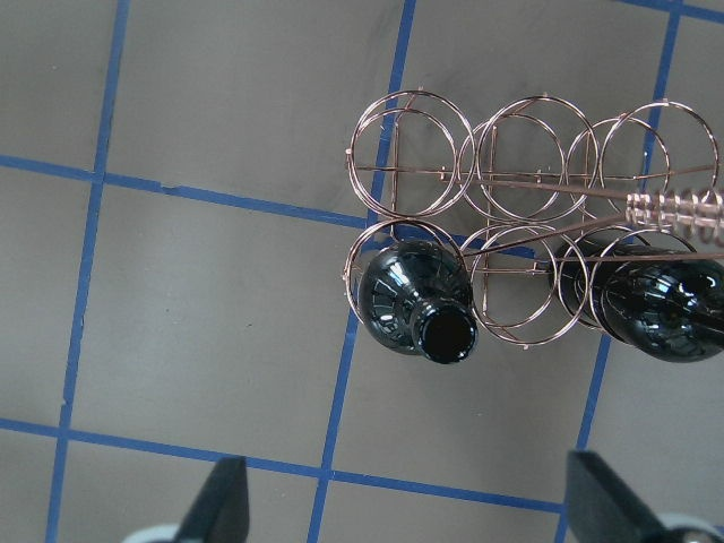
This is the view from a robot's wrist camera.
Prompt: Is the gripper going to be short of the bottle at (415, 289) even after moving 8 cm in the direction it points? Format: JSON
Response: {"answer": true}

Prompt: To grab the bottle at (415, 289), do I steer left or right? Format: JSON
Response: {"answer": "right"}

